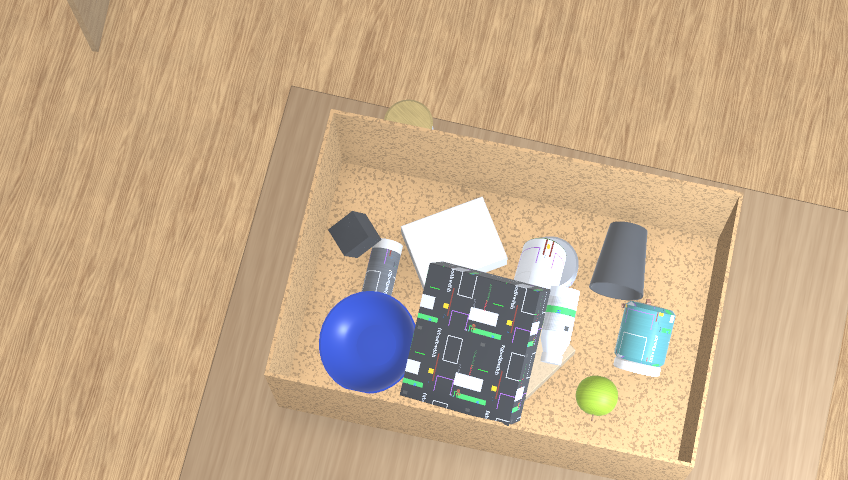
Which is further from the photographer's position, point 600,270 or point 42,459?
point 42,459

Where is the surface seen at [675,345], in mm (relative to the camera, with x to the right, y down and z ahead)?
(378, 158, 2741)

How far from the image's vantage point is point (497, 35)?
153.87 inches

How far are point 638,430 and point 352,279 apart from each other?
1.596 ft

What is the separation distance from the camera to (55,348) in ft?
12.22

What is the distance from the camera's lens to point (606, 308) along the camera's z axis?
108.61 inches

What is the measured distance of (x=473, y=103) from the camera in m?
3.87

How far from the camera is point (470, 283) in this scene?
2.50m

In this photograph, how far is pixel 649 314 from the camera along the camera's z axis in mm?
2658

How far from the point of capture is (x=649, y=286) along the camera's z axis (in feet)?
9.08

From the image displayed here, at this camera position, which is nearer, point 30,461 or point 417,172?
point 417,172

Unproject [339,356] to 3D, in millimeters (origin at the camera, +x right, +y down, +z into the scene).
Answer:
(-125, 172, 2702)

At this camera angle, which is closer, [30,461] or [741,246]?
[741,246]

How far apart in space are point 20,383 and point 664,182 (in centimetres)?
164.8

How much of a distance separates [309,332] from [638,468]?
1.779ft

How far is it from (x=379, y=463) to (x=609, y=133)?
134.8 centimetres

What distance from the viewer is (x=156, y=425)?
12.064 ft
